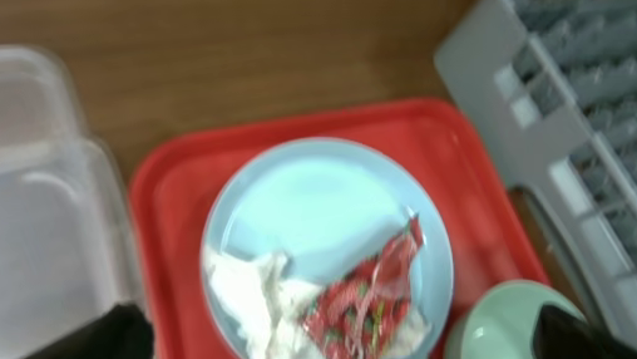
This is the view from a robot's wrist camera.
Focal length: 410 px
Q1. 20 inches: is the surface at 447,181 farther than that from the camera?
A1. no

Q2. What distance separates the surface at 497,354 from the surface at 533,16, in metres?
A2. 0.328 metres

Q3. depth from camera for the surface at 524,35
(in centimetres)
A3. 31.8 centimetres

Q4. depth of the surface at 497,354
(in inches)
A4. 12.2 inches

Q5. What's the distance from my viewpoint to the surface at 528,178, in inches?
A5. 13.6 inches

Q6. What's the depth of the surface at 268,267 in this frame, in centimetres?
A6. 26.6 centimetres

